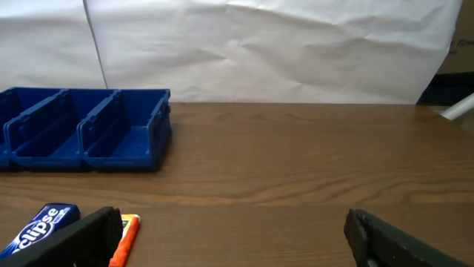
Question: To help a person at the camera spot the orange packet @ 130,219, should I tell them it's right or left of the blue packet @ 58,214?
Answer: Right.

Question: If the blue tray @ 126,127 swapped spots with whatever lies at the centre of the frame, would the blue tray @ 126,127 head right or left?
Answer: Right.

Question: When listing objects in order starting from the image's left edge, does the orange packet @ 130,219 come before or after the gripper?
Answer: Before.

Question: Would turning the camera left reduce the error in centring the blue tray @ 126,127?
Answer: Yes.

